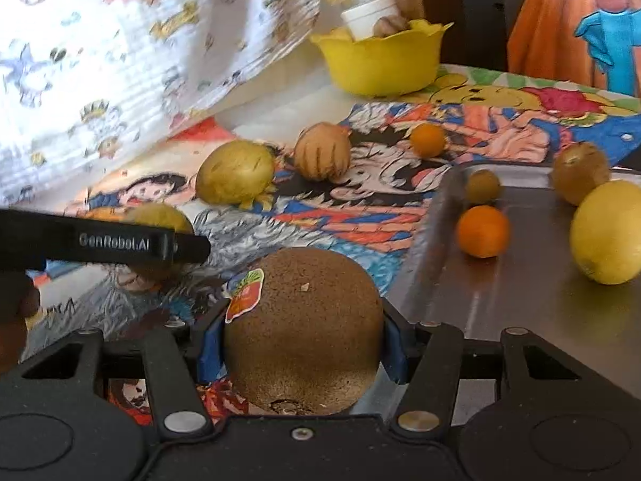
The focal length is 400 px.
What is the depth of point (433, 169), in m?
0.346
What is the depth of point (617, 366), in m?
0.133
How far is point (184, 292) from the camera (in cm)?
24.2
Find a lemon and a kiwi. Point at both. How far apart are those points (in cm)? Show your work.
Lemon: at (615, 231), depth ≈ 15.7 cm
Kiwi: at (303, 332), depth ≈ 10.1 cm
Gap across the image ≈ 16.1 cm
Depth gap = 15.7 - 10.1 = 5.6 cm
Total distance = √(gap across the image² + depth gap²) = √(16.1² + 5.6²) = 17.0 cm
